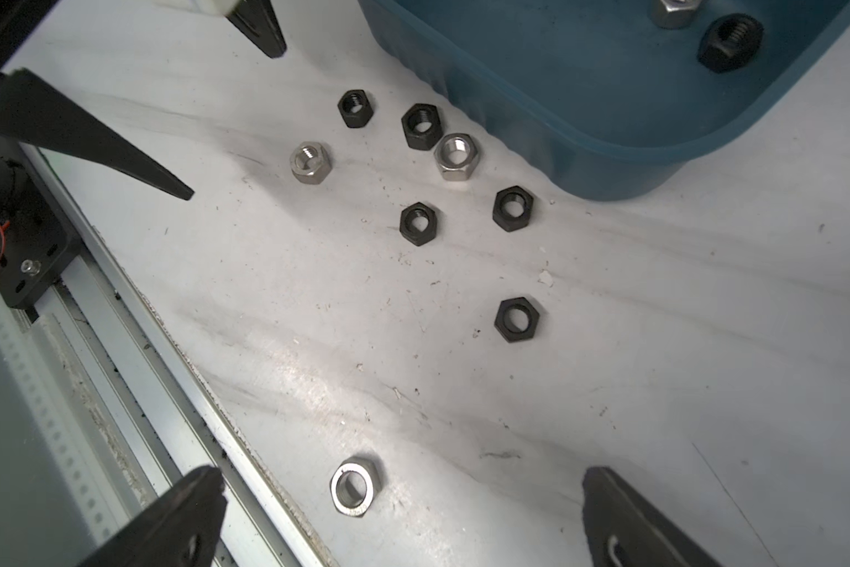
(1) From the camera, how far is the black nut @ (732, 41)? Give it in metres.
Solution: 0.202 metres
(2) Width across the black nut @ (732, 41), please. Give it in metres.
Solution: 0.028 metres
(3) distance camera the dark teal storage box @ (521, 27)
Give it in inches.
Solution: 9.7 inches
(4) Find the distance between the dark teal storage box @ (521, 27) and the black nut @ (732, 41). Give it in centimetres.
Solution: 11.5 centimetres
